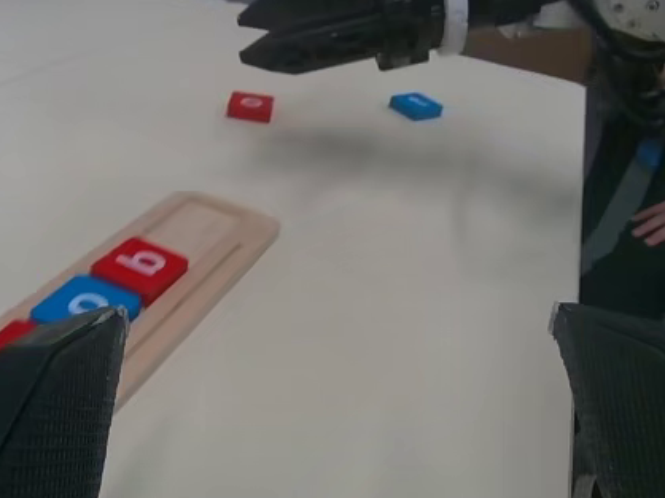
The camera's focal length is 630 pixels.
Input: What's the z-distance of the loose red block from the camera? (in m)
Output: 0.40
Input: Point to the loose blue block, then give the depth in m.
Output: (416, 108), 0.45 metres
